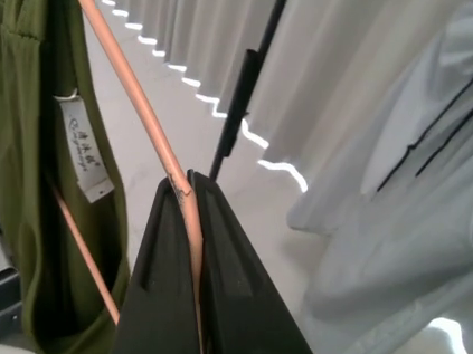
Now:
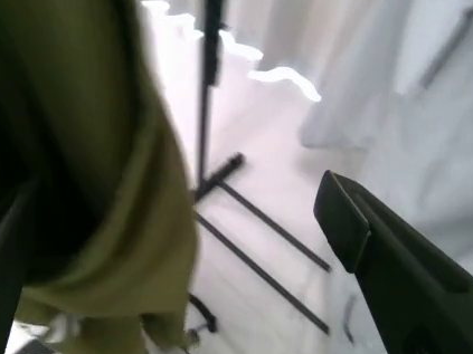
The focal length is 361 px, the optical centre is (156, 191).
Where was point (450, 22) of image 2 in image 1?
[400, 153]
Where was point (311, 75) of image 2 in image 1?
[307, 175]
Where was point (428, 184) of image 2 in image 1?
[367, 262]
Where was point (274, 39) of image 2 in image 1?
[282, 137]
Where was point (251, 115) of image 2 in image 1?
[250, 193]
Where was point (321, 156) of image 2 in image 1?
[303, 244]
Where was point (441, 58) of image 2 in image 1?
[390, 175]
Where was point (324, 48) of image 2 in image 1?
[324, 154]
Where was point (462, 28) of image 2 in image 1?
[404, 157]
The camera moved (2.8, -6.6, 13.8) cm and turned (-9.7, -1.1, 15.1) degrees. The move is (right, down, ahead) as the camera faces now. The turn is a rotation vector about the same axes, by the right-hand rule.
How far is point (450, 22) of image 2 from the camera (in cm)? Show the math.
Same point in image 1: (400, 153)
Lens distortion: too large to triangulate
Depth by eye ≈ 41.0 cm
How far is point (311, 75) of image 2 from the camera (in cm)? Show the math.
Same point in image 1: (307, 175)
Lens distortion: small
With the camera's turn undone = (307, 175) rotated by (9.7, 1.1, -15.1) degrees = (302, 71)
Disparity in x = 302 - 311 = -9 px, too small to triangulate
Depth by eye ≈ 135.9 cm
